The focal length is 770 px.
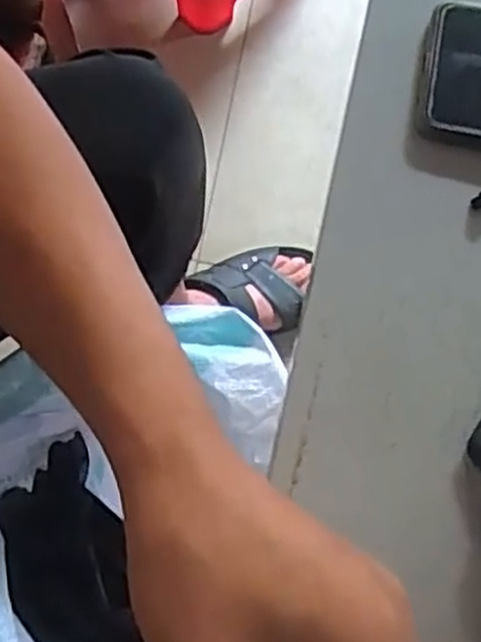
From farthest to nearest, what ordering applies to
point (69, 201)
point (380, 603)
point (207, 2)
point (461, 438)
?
point (207, 2), point (461, 438), point (69, 201), point (380, 603)

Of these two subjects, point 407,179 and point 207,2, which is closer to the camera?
point 407,179

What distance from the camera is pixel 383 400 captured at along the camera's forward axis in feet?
1.129

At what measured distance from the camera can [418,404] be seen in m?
0.343

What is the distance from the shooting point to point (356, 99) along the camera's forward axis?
38.0 centimetres

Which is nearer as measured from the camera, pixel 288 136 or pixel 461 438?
pixel 461 438

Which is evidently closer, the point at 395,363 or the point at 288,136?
the point at 395,363

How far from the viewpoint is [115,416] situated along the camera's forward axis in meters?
0.273

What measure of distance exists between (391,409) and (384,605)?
11.3 centimetres

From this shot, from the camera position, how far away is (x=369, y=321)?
1.159 ft

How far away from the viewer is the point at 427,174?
369 mm

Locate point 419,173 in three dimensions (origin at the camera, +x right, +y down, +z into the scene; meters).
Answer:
(0.087, -0.072, 0.369)

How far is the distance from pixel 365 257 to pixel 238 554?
16.5 centimetres

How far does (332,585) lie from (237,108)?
79.7cm

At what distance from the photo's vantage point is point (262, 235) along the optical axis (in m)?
0.896

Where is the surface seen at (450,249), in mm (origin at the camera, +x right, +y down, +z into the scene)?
(99, -34, 362)

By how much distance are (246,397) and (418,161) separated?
19.6cm

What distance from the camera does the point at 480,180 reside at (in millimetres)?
367

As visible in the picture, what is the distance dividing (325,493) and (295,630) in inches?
3.97

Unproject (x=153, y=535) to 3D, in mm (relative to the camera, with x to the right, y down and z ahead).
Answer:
(-28, 67, 251)

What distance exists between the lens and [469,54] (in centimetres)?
37.3

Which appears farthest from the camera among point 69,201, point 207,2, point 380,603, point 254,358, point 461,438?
point 207,2

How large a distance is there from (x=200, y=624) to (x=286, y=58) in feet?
2.860
